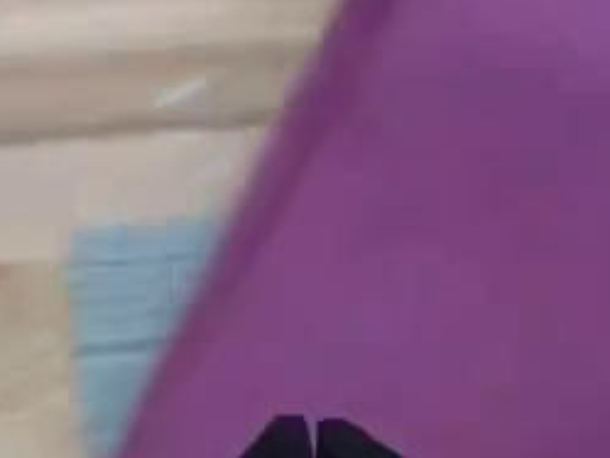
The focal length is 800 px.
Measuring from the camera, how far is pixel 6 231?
0.548 feet

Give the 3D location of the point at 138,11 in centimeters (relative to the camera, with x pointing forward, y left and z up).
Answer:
(16.9, 3.5, 4.5)

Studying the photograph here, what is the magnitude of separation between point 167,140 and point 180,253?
2.4cm

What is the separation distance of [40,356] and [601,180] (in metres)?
0.12

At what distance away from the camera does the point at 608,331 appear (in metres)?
0.17

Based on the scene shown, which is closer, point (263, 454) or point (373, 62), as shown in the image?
point (263, 454)

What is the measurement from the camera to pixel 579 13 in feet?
0.55

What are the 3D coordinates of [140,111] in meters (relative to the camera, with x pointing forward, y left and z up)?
(0.169, 0.035, 0.024)

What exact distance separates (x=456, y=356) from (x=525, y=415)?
1.9 cm

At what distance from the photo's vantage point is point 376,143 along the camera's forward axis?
0.17 metres

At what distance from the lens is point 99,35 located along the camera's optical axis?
0.17 metres

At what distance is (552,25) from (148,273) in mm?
96

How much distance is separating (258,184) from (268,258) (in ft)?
0.05

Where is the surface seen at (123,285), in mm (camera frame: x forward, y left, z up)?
(168, 39, -12)

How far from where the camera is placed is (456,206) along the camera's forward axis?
0.17 meters

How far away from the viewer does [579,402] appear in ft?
0.55

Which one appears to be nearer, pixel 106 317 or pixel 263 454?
pixel 263 454

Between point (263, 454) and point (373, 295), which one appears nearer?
point (263, 454)

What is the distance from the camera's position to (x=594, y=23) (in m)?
0.17

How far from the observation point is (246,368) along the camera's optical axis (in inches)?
6.48

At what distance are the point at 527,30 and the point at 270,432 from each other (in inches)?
4.19
